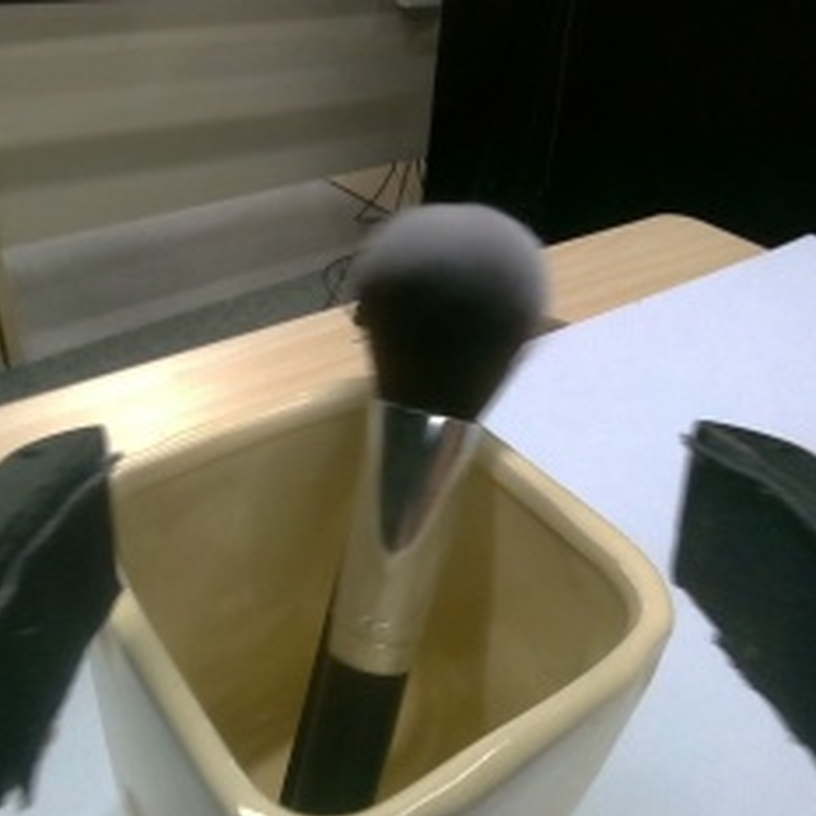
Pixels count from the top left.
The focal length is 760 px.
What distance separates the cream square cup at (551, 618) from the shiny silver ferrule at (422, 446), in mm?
It's about 43 millimetres.

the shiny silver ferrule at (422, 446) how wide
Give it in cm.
About 1.7 centimetres across.

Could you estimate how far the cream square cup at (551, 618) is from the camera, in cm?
Depth: 14.6 centimetres.

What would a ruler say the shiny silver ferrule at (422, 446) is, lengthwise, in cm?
Estimated 4.9 centimetres.

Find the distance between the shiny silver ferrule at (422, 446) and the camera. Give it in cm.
Somewhere near 13.8 centimetres.

